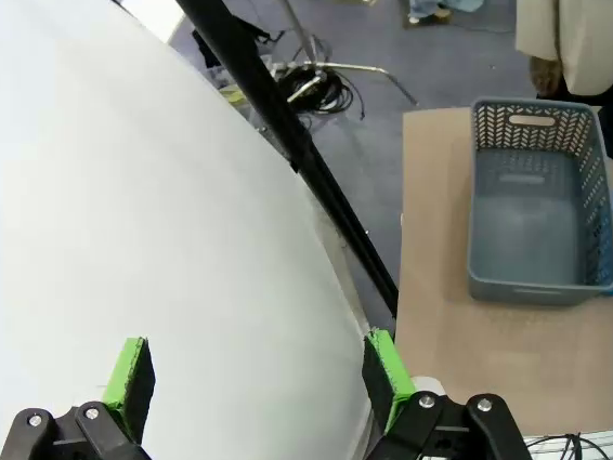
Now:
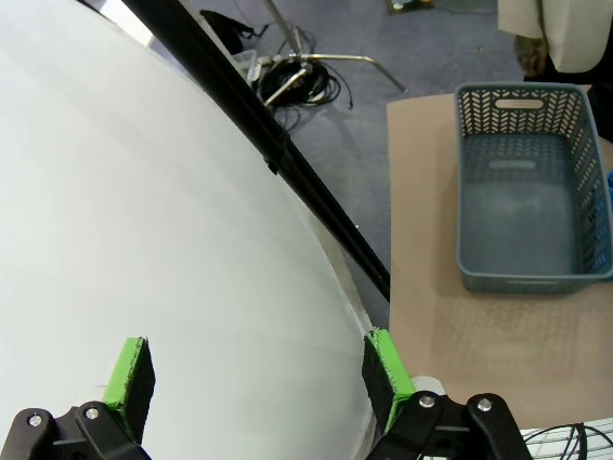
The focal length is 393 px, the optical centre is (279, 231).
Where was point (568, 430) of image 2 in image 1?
[563, 441]
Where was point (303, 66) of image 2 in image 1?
[318, 74]
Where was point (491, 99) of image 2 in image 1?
[505, 114]
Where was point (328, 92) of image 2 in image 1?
[341, 101]
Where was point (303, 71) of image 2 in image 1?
[317, 79]
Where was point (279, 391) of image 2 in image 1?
[282, 389]
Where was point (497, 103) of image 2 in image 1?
[511, 118]
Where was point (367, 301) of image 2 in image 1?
[368, 308]
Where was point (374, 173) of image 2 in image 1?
[382, 184]
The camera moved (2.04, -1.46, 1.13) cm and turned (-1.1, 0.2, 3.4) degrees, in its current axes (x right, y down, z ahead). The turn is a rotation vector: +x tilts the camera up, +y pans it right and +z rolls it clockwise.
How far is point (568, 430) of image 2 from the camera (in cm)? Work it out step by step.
Match in image 1: (563, 441)
Lens distortion: too large to triangulate
Estimated depth ≈ 47.0 cm
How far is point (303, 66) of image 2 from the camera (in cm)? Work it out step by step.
Match in image 1: (318, 74)
Lens distortion: too large to triangulate
Estimated depth ≈ 190.3 cm
